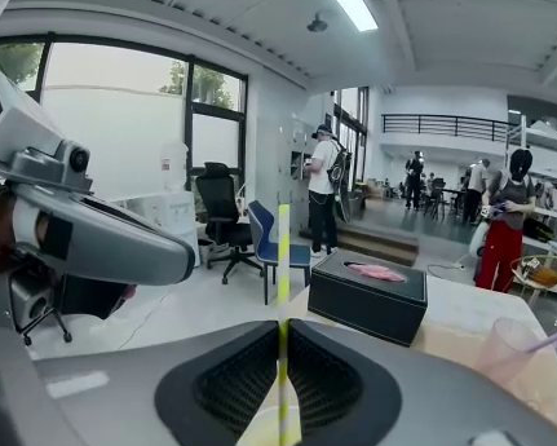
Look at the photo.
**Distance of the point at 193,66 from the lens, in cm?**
around 204.4 cm

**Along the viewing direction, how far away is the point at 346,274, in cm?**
around 33.2 cm

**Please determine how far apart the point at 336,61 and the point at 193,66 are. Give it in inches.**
around 81.8 in

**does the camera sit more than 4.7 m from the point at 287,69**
no

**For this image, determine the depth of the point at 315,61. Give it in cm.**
around 256.1 cm

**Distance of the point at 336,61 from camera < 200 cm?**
no

